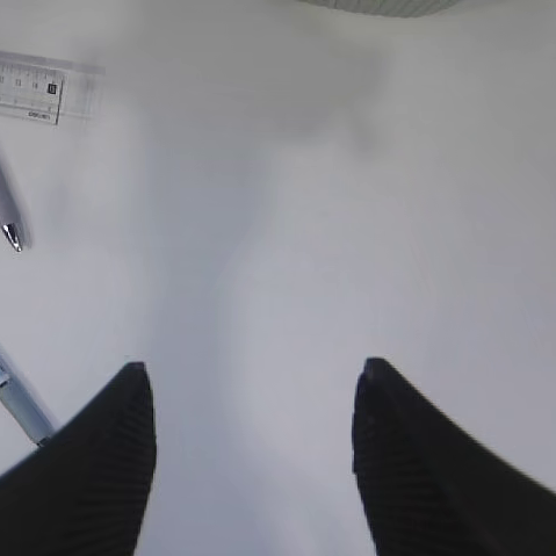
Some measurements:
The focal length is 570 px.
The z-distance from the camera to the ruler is 12.3 inches.
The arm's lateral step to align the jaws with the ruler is 4.5 inches left.
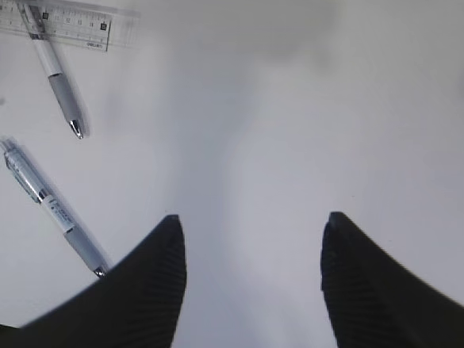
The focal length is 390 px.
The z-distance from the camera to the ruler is 12.3 inches.
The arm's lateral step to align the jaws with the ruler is 5.3 inches left.
